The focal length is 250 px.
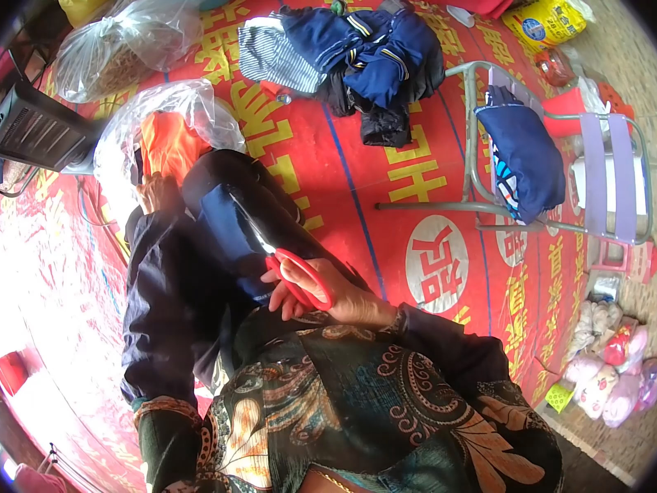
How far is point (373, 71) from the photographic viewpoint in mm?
516

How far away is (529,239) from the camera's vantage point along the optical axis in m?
1.091

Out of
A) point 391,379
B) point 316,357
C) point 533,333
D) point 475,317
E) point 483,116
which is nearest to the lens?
point 391,379

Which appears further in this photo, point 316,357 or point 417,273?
point 417,273

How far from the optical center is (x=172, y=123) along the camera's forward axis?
55.7 cm

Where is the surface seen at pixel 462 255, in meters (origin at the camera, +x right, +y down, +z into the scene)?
(0.575, 0.035, 0.974)

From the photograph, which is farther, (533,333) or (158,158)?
(533,333)

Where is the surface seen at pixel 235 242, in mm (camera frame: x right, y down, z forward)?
(-120, -5, 309)

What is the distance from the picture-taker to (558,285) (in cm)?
124.6

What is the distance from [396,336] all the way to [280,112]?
2.546ft

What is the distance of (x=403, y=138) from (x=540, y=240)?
3.831 ft

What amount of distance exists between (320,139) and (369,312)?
0.672m

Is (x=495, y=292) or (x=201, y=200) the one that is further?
(x=495, y=292)

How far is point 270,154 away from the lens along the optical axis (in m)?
0.773

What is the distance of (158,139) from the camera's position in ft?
1.828

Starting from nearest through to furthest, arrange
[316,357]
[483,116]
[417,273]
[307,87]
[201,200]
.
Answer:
[316,357]
[201,200]
[483,116]
[307,87]
[417,273]

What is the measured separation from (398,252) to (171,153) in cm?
82.3

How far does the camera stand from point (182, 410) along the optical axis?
0.663 ft

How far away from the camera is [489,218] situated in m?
0.977

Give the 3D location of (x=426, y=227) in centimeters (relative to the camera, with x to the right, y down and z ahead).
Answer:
(38.0, -7.3, 92.2)

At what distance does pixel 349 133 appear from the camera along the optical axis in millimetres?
811

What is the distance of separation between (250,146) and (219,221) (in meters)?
0.549

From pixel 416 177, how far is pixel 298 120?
1.585 ft
